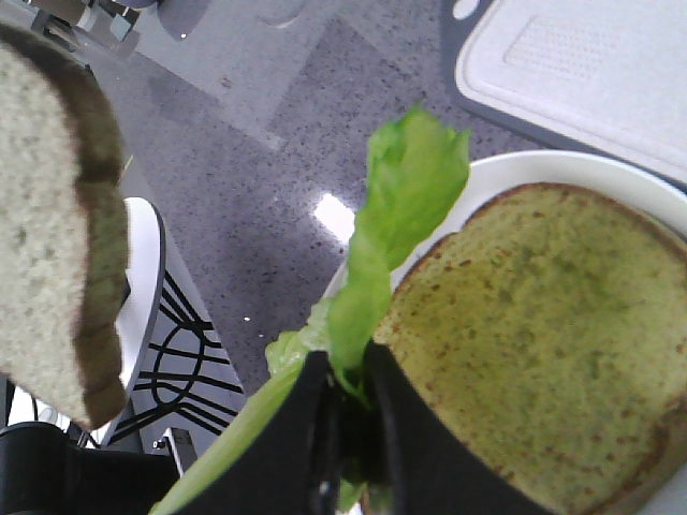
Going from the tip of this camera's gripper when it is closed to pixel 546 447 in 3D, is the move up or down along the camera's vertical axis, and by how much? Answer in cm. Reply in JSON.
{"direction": "down", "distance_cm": 2.7}

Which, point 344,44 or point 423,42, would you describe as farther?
point 344,44

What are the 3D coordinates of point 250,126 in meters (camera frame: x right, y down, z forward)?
(-0.073, -0.097, 0.432)

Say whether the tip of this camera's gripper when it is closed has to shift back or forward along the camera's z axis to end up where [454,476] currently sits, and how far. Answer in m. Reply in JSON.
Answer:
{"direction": "back", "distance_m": 0.049}

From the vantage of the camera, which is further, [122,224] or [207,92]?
[207,92]

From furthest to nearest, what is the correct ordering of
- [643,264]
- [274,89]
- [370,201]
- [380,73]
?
[274,89] → [380,73] → [643,264] → [370,201]

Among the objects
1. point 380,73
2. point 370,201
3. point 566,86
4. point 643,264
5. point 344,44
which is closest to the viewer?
point 370,201

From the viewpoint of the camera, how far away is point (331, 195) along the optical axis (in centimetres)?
32.0

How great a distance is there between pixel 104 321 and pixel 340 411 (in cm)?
12.7

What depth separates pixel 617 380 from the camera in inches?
5.84

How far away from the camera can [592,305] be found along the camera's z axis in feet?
0.525

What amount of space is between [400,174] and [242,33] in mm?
462

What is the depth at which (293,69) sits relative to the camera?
414 mm

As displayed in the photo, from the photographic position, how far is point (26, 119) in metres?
0.155

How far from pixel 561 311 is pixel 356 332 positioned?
88 mm

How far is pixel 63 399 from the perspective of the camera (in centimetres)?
20.9

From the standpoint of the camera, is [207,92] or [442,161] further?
[207,92]

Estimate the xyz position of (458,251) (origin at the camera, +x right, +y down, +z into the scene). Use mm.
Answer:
(46, 3, 204)

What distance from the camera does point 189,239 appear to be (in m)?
0.439

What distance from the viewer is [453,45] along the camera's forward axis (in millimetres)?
283

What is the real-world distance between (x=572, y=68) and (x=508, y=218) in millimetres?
78

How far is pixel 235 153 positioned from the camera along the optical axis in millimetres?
435

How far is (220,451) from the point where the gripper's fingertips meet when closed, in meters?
0.035

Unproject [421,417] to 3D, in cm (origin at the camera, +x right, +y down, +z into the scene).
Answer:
(1.3, 2.7, 8.3)

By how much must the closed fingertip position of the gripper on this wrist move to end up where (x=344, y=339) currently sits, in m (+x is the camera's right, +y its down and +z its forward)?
(-0.002, -0.013, -0.009)

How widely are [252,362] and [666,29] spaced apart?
258 millimetres
